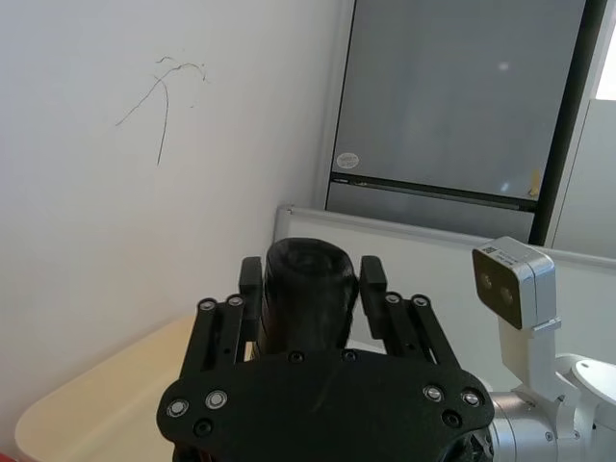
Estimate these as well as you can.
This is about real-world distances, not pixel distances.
Q1. Length of the straight line joining the spot at pixel x=441, y=164 and the spot at pixel x=81, y=409?
A1. About 1079 mm

Q2. Which is at a greater distance from the camera, the spot at pixel x=430, y=326 or the spot at pixel x=81, y=409?
A2. The spot at pixel x=81, y=409

Q3. The spot at pixel x=441, y=164 is how far from the camera?
A3. About 1163 mm

Q4. Between the spot at pixel x=89, y=207 and the spot at pixel x=430, y=326, what's the distance?
A4. About 404 mm

